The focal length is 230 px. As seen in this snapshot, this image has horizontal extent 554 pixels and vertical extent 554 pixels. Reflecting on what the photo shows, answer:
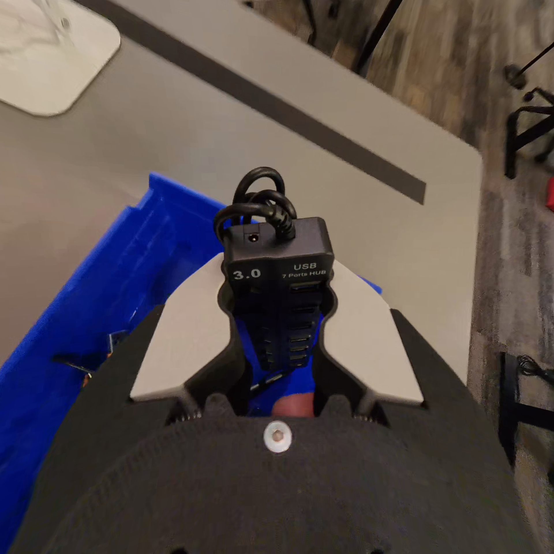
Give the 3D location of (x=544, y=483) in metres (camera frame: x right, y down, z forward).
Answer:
(1.338, 1.033, 1.163)

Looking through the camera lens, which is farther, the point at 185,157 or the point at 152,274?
the point at 185,157

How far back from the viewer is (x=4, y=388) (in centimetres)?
12.9

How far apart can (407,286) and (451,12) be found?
3.05 metres

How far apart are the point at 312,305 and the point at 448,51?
278.0 cm

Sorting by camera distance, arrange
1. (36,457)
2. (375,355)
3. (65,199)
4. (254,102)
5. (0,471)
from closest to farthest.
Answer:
(375,355)
(0,471)
(36,457)
(65,199)
(254,102)

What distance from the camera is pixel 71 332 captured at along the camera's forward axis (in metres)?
0.16

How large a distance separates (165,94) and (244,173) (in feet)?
0.48

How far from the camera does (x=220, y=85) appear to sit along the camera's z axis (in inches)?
13.13

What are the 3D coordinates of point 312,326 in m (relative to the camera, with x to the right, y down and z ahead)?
(0.021, 0.030, 0.138)

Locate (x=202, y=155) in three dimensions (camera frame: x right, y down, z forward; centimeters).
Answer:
(-9.6, -15.8, 30.2)

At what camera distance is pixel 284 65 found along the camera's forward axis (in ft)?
1.23

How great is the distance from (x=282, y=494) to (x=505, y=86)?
10.234ft

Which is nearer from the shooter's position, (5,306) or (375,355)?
(375,355)

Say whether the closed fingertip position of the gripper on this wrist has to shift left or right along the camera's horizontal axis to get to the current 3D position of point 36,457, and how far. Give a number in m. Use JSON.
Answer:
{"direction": "left", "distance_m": 0.188}

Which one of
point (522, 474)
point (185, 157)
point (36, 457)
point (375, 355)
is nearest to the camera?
point (375, 355)

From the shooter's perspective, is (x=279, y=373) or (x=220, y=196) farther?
(x=220, y=196)

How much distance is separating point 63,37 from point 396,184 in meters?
0.48

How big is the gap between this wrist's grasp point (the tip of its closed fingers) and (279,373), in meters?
0.16

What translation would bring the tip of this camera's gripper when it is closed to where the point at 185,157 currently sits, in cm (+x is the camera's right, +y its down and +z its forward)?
(-11.6, -14.1, 15.1)

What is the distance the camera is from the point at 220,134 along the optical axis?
31.5 cm

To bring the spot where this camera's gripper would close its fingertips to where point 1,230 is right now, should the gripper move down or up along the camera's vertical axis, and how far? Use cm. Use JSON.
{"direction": "up", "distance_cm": 3.5}

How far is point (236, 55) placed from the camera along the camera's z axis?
13.92 inches

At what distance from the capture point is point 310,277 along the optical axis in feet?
0.34

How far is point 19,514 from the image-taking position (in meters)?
0.18

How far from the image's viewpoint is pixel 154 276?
0.24 meters

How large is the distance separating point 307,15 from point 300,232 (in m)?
2.08
